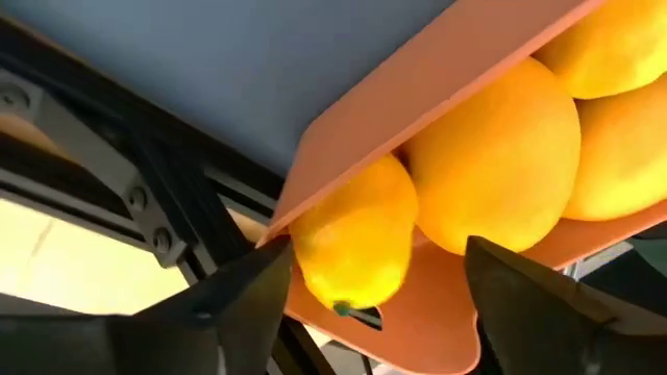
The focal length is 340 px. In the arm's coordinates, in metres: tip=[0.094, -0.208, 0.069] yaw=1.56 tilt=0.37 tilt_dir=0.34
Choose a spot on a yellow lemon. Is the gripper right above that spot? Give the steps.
Yellow lemon: at (351, 242)
Going straight down, the gripper lands at: (367, 249)
Offset right in the image ≈ -0.005 m
Offset up in the image ≈ 0.003 m
Image right, in the arm's axes = (cos(yaw), sin(yaw)) = (cos(1.56), sin(1.56)) = (0.011, 1.000)
Image up, in the arm's axes = (-sin(yaw), cos(yaw)) = (-1.000, 0.011)
Move = offset right × image right + offset up × image up = -0.005 × (0.011, 1.000) + 0.003 × (-1.000, 0.011) = (-0.003, -0.005) m
Target = tip + move = (0.094, -0.208) + (-0.003, -0.005) = (0.091, -0.213) m
Distance to move = √((-0.003)² + (-0.005)²) = 0.006 m
Lined up (within 0.02 m)? 0.006 < 0.02, so yes
